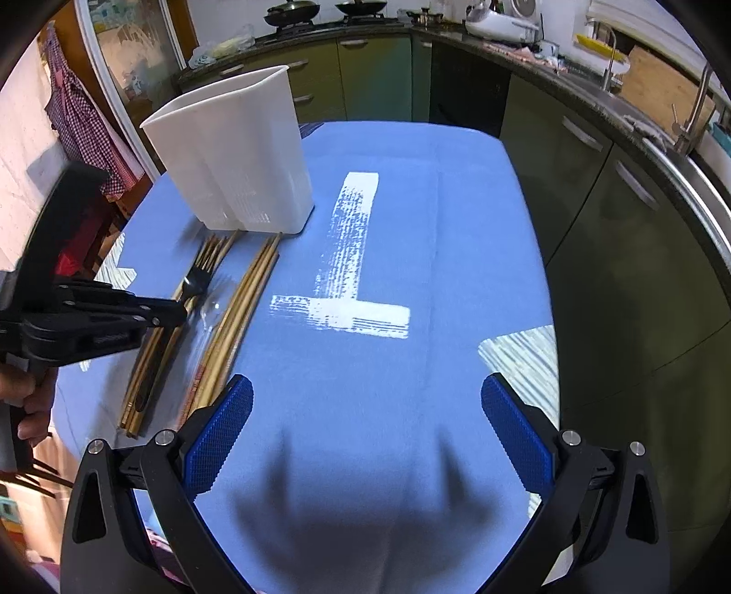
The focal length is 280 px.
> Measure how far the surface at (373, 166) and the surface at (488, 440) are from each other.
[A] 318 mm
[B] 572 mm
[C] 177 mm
[A] 318 mm
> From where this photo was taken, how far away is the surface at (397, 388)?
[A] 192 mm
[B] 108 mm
[A] 192 mm
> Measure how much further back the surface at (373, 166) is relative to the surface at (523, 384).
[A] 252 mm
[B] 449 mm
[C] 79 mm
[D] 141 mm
[D] 141 mm
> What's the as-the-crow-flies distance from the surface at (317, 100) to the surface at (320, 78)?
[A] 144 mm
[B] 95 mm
[A] 144 mm
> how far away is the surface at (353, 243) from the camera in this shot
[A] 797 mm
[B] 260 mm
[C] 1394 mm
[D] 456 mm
[B] 260 mm
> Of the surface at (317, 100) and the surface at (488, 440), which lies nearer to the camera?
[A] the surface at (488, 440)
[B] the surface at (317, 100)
[A] the surface at (488, 440)
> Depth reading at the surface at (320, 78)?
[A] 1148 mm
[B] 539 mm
[A] 1148 mm
